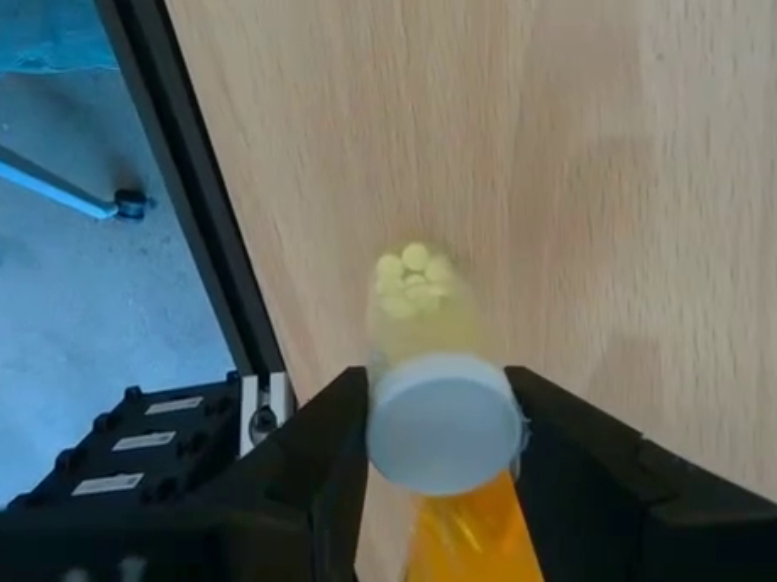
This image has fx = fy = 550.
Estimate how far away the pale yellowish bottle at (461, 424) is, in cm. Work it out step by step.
Actual span: about 2.4 cm
Opposite edges: (368, 437), (521, 416)
Apparent span = sqrt((521 - 368)^2 + (437 - 416)^2) = 154 px
Depth = focal length * actual span / apparent span = 550 * 2.4 / 154 = 8.6 cm
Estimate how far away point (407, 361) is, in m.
0.088
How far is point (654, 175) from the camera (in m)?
0.126
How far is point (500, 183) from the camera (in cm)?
13.2
